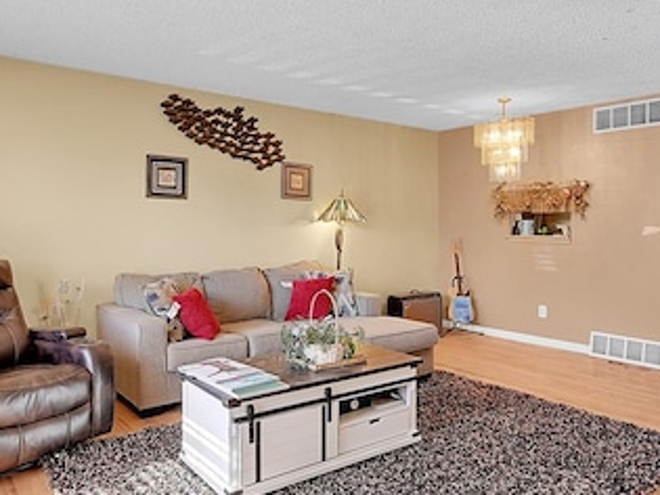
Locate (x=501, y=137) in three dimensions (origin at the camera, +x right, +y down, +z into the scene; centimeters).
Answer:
(129, -83, 422)

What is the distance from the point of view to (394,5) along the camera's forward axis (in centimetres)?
291

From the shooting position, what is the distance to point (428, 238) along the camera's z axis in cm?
672

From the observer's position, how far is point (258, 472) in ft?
8.35

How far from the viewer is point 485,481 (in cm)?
269

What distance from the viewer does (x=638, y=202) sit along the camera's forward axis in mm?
5038

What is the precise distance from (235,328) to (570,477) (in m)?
2.35

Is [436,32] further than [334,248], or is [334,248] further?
[334,248]

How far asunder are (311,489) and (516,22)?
8.83ft

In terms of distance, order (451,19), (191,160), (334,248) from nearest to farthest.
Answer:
(451,19) → (191,160) → (334,248)

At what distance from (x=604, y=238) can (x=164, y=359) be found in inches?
161

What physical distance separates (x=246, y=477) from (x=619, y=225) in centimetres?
421

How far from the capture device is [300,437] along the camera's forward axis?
2.68 meters

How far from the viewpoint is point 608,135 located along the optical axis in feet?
17.1

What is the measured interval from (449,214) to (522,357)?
6.68 ft

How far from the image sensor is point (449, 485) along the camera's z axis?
2.65 meters

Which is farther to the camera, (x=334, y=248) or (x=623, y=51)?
(x=334, y=248)

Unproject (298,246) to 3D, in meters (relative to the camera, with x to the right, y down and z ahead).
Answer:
(-0.31, -0.01, 5.48)

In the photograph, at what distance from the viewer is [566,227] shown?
5.58 metres

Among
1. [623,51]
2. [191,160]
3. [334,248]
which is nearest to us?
[623,51]

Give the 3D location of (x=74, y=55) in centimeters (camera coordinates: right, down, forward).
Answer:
(-172, -129, 371)

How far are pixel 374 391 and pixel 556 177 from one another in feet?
12.0

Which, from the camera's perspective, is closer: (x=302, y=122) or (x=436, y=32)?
(x=436, y=32)
